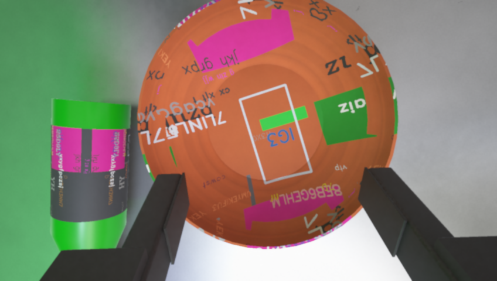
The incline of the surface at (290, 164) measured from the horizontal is 0°.
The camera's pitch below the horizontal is 81°.
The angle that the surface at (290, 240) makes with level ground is 66°.
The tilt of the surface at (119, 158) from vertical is 8°.
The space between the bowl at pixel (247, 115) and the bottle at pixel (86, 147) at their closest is 0.7 inches.
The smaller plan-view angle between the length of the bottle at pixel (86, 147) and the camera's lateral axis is 85°.
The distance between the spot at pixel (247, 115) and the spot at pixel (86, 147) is 3.7 inches.
